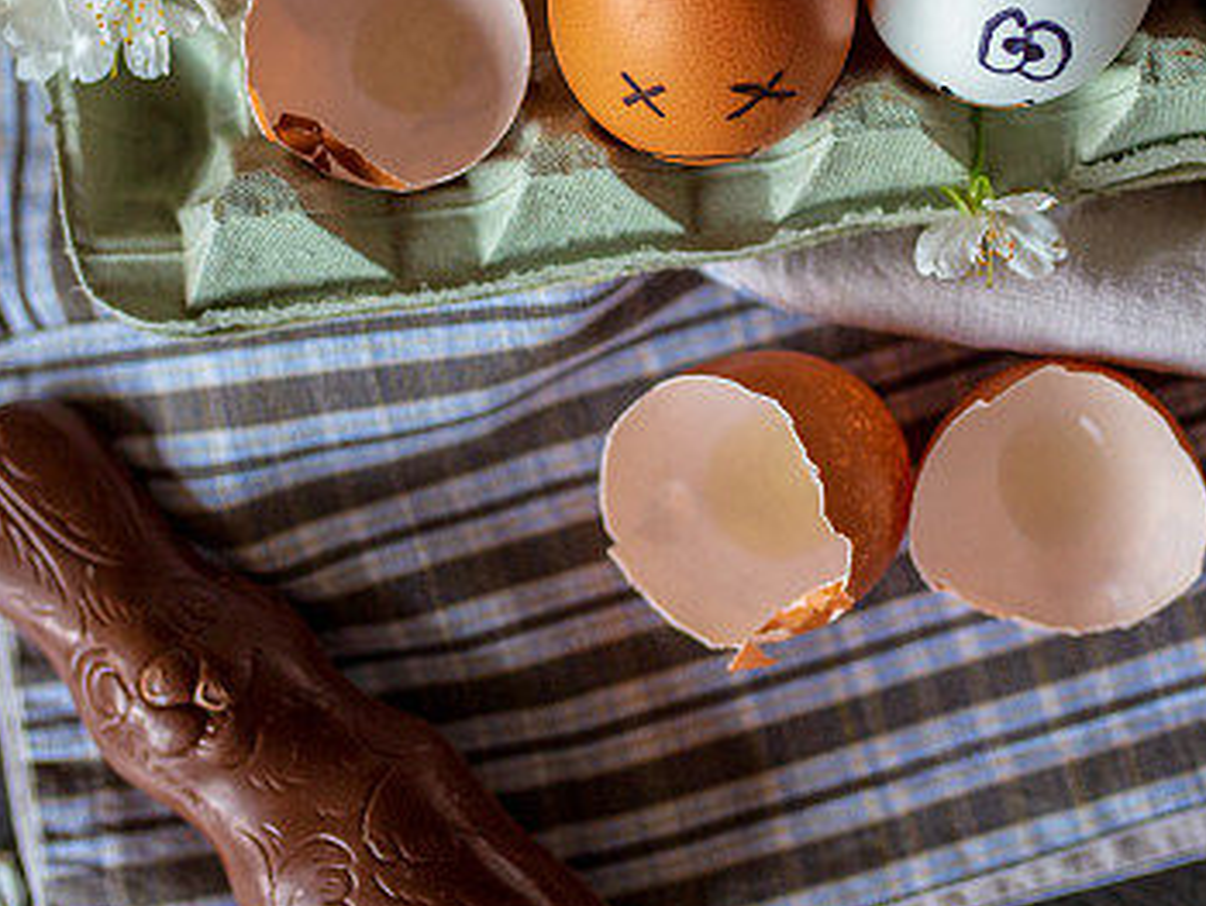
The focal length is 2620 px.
What's the distance to the broken eggshell half at x=756, y=497 from the camera position? Tell me briefly.
The estimated depth of the broken eggshell half at x=756, y=497 from the camera is 16.9in.
Any idea how wide the broken eggshell half at x=756, y=497 is? Tell me briefly.
The broken eggshell half at x=756, y=497 has a width of 1.8in.
